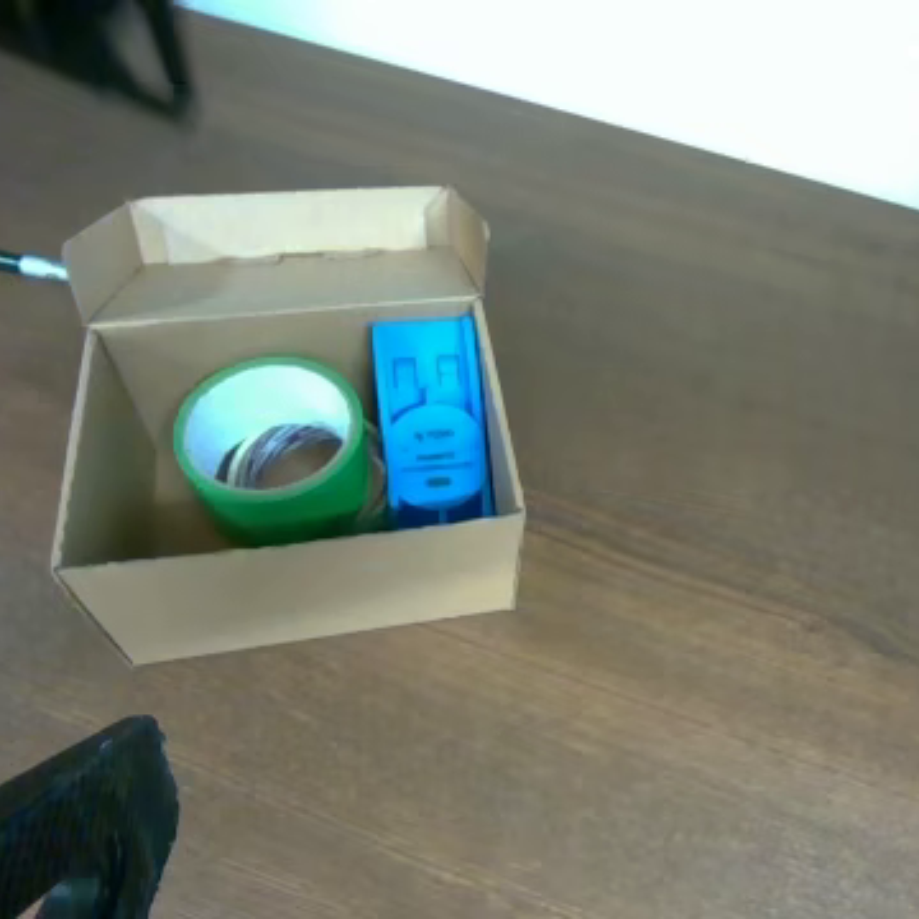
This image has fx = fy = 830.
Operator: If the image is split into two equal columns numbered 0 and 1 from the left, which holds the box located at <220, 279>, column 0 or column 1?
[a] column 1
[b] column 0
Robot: [b] column 0
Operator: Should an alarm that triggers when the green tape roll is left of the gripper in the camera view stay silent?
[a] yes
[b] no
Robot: [b] no
